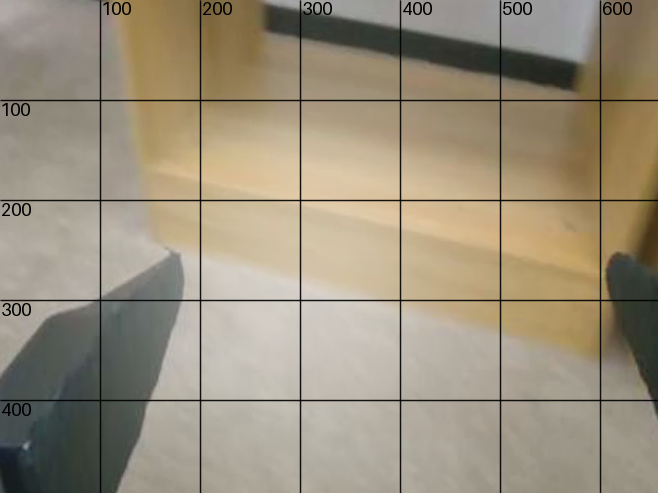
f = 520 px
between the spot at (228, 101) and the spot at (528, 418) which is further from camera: The spot at (228, 101).
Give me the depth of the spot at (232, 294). 25.7in.
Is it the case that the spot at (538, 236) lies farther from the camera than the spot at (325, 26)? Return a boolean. False
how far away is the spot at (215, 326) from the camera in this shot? 24.4in.
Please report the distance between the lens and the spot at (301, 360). 23.3in.
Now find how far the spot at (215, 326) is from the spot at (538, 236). 15.3in.
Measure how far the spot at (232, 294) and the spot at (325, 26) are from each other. 28.1in.
